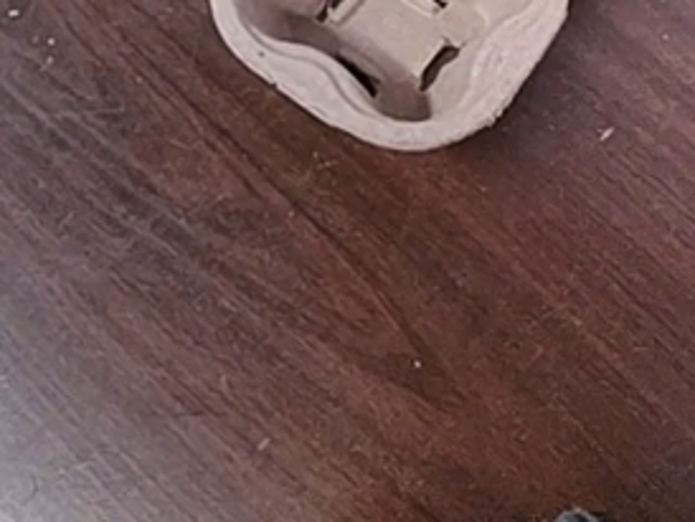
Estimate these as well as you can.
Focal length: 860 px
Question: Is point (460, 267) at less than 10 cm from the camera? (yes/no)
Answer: no

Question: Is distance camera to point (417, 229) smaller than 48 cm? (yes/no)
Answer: yes

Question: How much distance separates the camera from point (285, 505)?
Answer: 27.6 cm

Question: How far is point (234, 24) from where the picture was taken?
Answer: 25.9 cm

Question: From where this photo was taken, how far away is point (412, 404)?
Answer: 28.3 cm

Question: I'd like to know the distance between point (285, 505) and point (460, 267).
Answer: 9.8 cm

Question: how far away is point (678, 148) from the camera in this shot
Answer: 30.1 cm

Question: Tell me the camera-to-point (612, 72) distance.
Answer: 30.7 cm

